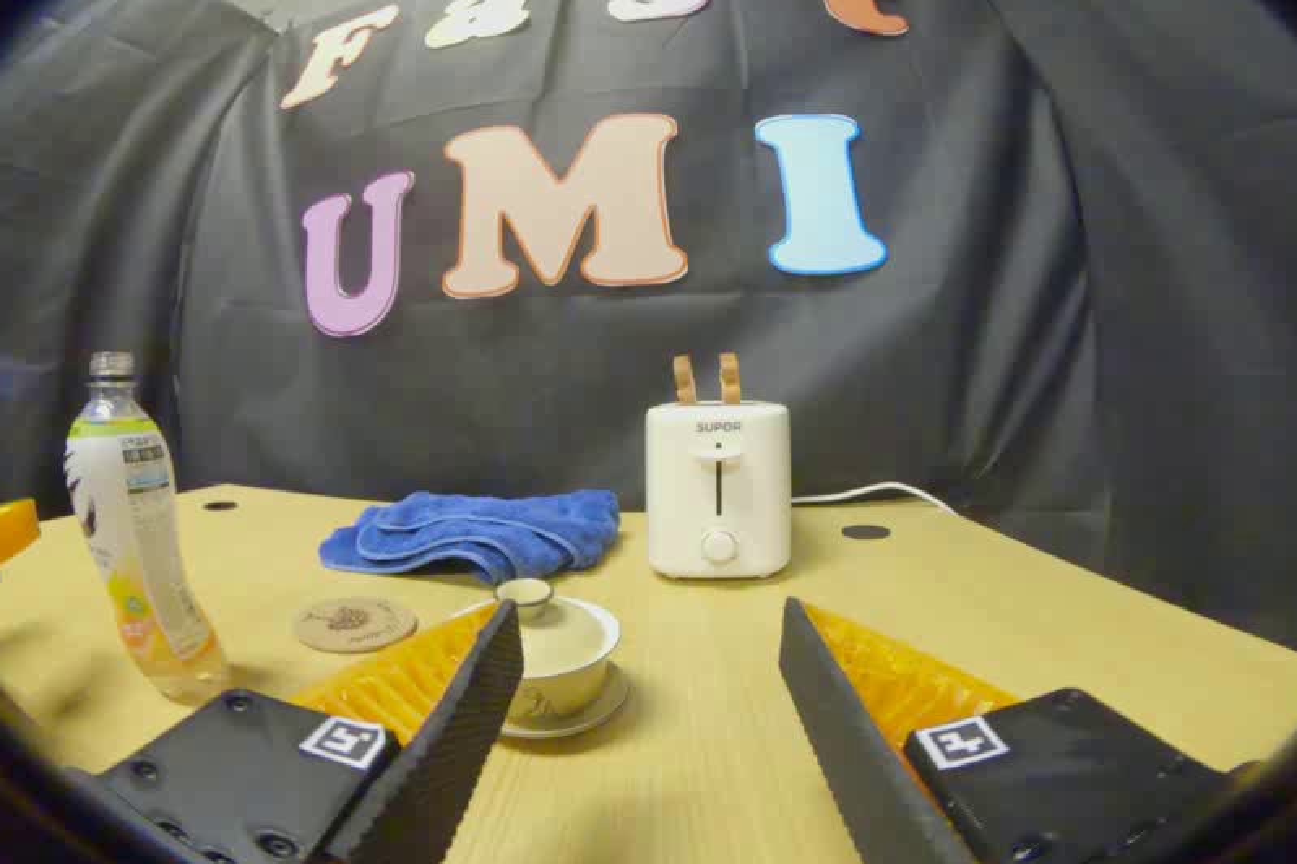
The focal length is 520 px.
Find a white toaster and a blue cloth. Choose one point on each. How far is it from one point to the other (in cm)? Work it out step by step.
White toaster: at (716, 442), depth ≈ 45.7 cm
Blue cloth: at (500, 536), depth ≈ 45.5 cm
Difference across the image ≈ 22.5 cm
Depth difference = 45.7 - 45.5 = 0.2 cm
Distance = √(difference across the image² + depth difference²) = √(22.5² + 0.2²) = 22.5 cm
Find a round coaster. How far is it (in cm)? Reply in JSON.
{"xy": [341, 626], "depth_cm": 30.9}
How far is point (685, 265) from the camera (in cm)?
79.2
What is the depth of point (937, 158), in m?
0.701
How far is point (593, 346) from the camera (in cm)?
82.0
